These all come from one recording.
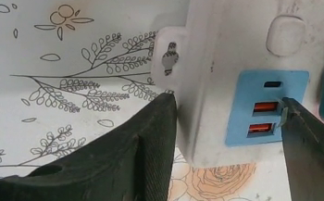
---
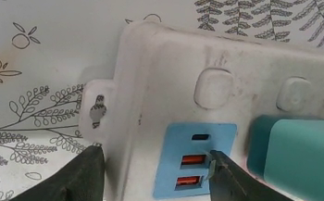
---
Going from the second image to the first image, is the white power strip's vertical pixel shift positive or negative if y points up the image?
positive

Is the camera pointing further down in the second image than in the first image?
no

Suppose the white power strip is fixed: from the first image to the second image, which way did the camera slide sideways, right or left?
right

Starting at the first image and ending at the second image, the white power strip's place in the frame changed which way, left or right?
left

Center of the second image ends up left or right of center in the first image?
right

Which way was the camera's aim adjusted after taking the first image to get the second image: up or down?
up

